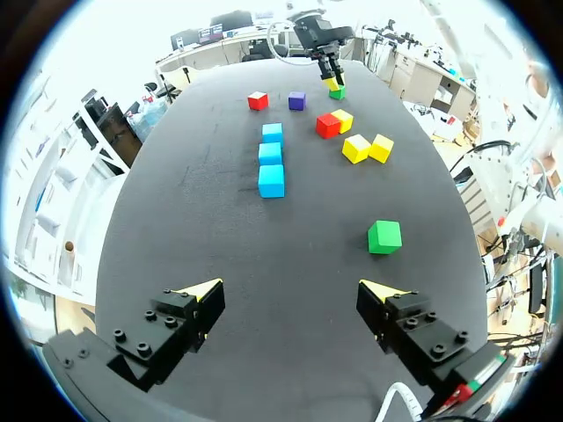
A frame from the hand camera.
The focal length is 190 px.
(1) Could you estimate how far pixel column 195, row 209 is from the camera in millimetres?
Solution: 237mm.
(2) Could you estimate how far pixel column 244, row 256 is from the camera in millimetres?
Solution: 208mm.
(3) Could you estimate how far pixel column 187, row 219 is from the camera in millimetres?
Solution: 230mm.
